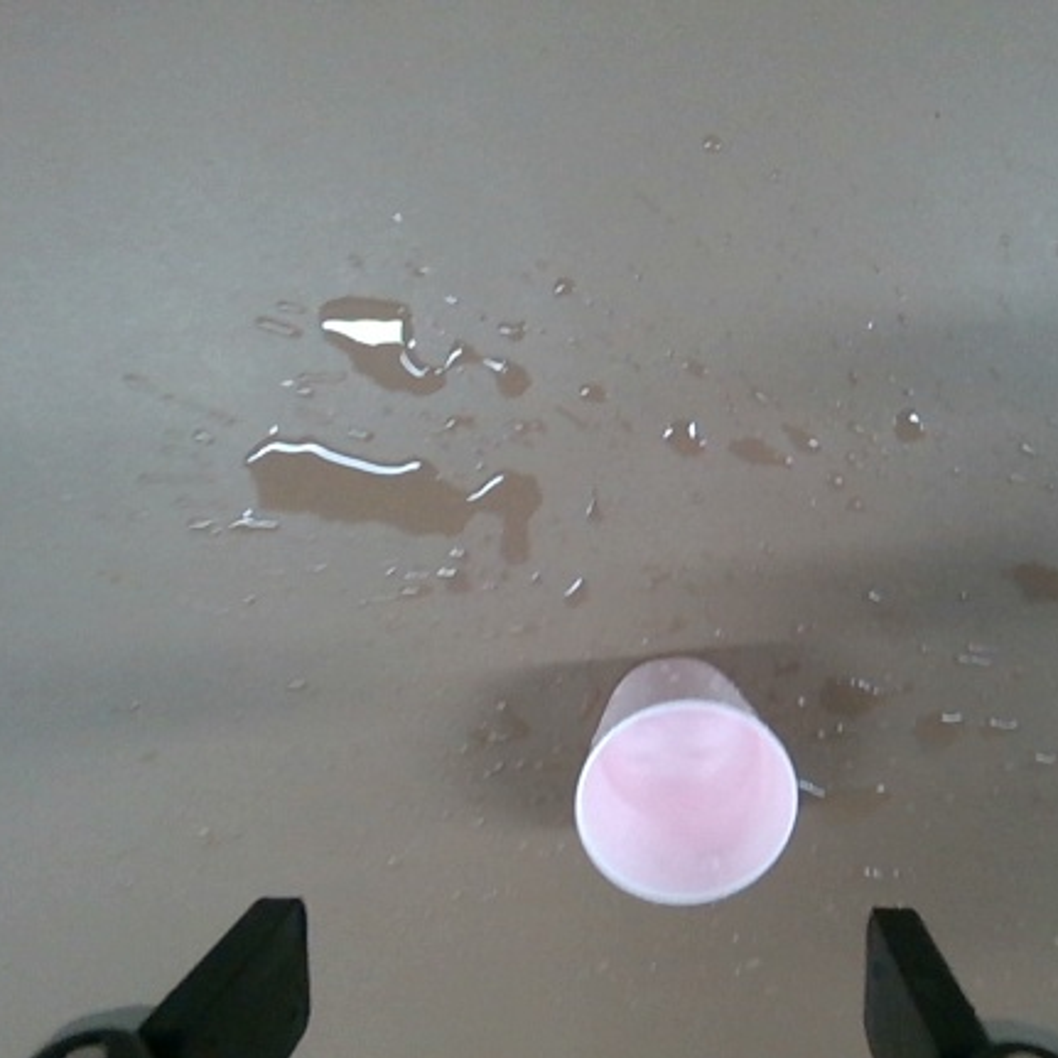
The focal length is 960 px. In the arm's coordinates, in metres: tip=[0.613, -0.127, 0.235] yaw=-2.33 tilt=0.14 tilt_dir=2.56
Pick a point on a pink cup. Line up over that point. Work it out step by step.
Pink cup: pixel (698, 828)
Spot straight below the gripper: (609, 621)
Offset right in the image: about 0.033 m
Offset up in the image: about -0.072 m
Image right, in the arm's axes = (cos(yaw), sin(yaw)) = (cos(-2.33), sin(-2.33)) = (-0.688, -0.725)
Image up, in the arm's axes = (-sin(yaw), cos(yaw)) = (0.725, -0.688)
Move = offset right * image right + offset up * image up = 0.033 * (-0.688, -0.725) + (-0.072) * (0.725, -0.688) = (-0.075, 0.026) m
New position = tip + move = (0.613, -0.127) + (-0.075, 0.026) = (0.538, -0.101) m
Distance to move = sqrt((-0.075)^2 + 0.026^2) = 0.079 m
Lined up already (within 0.02 m)? 0.079 >= 0.02, so no
